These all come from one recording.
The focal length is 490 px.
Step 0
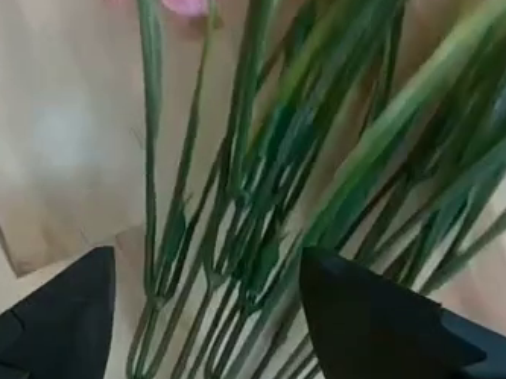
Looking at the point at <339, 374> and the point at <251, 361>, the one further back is the point at <251, 361>.
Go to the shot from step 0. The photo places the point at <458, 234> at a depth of 16.1 cm.
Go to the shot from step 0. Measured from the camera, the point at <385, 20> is 14.9 cm away.
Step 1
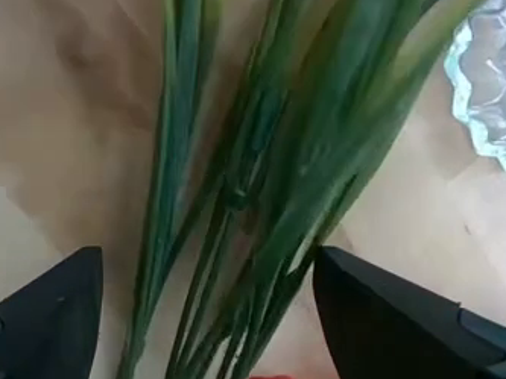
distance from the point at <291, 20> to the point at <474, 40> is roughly 4.8 cm
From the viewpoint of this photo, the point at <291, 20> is 11.7 cm away.
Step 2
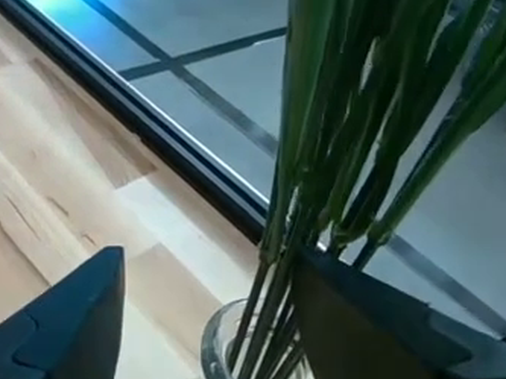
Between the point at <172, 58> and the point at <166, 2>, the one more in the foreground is the point at <172, 58>.
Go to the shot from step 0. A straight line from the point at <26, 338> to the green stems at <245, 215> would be 9.3 cm long.
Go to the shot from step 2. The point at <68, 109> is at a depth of 38.6 cm.
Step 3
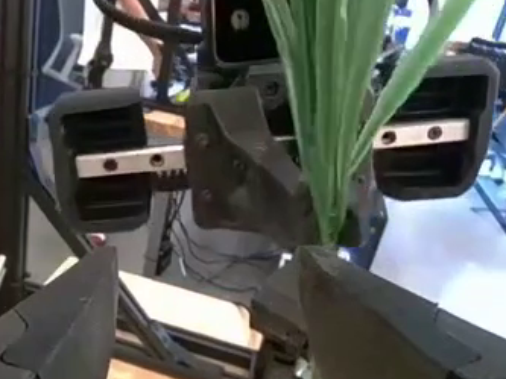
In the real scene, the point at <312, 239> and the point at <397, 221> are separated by 344.3 cm, point to point.
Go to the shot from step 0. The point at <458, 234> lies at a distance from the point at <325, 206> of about 4.3 cm.
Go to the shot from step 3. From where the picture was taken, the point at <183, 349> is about 62.8 cm away.
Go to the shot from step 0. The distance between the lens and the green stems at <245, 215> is 15.0 cm.
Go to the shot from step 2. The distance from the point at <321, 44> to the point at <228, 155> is 165.5 cm.
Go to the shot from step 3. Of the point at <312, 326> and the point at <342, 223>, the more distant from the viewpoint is the point at <342, 223>.
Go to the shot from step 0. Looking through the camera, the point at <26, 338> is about 6.1 cm away.
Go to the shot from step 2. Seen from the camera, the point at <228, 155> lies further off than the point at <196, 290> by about 143.5 cm.
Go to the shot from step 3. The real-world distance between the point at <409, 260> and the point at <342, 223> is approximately 299.4 cm.
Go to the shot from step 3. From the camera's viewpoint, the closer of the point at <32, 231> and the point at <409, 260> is the point at <32, 231>.
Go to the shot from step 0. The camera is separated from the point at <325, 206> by 15.1 cm.
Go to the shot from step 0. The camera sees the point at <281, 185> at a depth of 15.0 cm.
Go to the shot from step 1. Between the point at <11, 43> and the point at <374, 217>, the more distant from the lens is the point at <374, 217>.
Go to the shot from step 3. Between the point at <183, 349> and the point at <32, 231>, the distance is 24.4 cm.
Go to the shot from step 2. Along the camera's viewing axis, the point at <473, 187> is 203.2 cm out.
